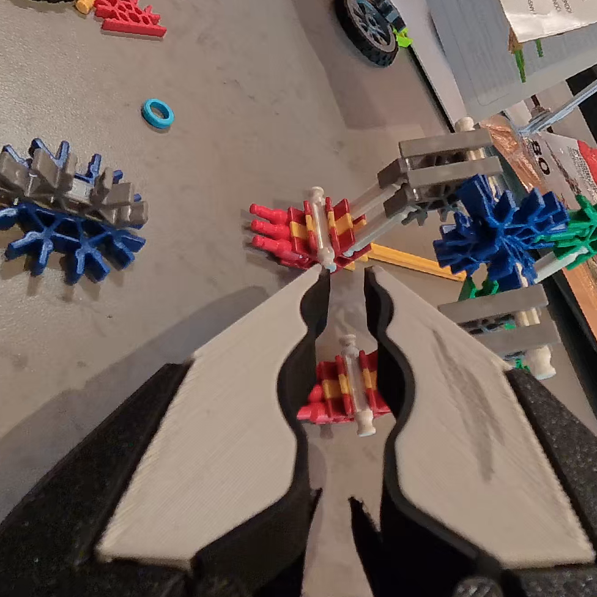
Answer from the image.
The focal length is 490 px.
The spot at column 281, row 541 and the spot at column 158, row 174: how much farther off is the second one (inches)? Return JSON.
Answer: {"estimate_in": 4}
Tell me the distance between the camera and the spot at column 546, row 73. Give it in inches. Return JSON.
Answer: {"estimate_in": 10}
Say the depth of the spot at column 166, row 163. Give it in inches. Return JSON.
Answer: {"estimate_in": 7}
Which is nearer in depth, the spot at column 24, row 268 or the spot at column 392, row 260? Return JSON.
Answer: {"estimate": "spot at column 24, row 268"}
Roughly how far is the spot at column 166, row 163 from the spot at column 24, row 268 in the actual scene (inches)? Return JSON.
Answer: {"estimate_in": 2}
